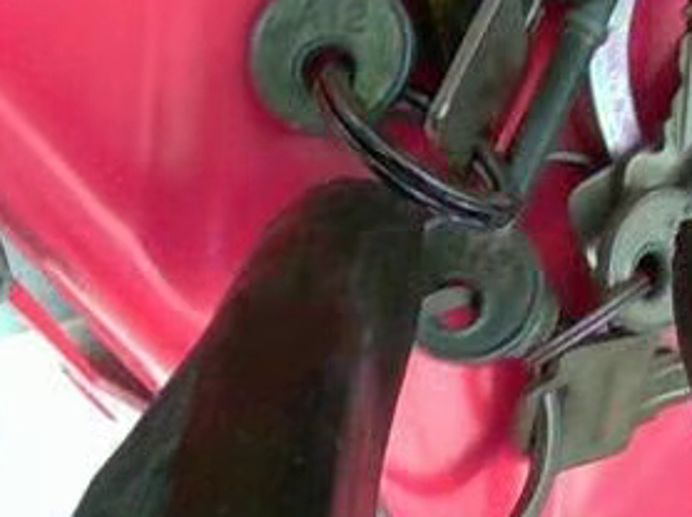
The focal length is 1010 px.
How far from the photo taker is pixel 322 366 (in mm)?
69

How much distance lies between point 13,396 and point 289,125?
49.3cm

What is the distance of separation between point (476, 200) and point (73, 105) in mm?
45

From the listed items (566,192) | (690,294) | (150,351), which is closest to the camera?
(690,294)

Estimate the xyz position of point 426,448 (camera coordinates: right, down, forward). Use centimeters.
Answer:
(1.1, 2.5, 13.6)

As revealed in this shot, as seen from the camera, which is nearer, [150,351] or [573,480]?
[150,351]

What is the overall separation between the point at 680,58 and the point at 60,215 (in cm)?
8.7

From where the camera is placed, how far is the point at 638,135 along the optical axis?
0.138m

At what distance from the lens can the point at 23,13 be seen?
107mm

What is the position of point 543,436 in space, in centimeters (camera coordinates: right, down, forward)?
(2.6, 2.4, 13.4)

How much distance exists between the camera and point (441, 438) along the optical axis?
0.136 metres

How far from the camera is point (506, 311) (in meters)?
0.123

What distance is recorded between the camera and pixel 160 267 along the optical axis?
0.380ft

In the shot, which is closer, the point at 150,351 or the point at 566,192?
the point at 150,351

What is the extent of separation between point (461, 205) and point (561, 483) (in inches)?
2.19

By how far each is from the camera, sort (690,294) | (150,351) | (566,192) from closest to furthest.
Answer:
(690,294) → (150,351) → (566,192)

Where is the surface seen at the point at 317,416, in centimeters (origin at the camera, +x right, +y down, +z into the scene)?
(-0.2, 1.0, 6.6)

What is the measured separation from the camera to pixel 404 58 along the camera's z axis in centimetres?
11.7

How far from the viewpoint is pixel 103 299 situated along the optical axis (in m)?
0.115

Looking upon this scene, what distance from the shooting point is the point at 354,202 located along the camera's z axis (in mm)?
97

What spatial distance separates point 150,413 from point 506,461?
81 millimetres

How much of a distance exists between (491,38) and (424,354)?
0.041 m
